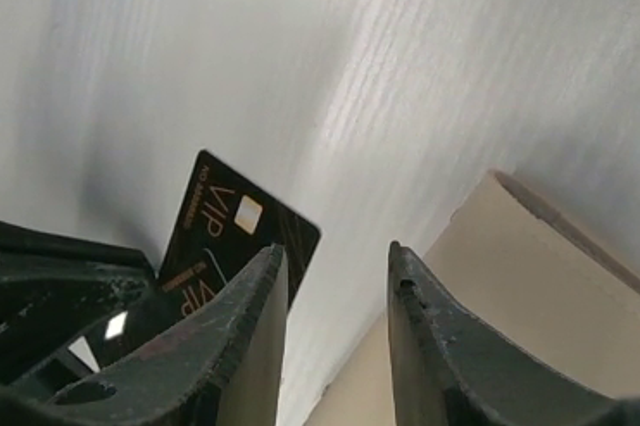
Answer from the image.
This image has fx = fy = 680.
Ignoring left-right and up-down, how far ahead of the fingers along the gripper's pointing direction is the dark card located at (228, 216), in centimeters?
around 5.2cm

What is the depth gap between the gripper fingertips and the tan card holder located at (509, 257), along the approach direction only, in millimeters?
around 7mm

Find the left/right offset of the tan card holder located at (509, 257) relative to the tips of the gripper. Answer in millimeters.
41mm to the right

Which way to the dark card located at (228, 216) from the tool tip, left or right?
left

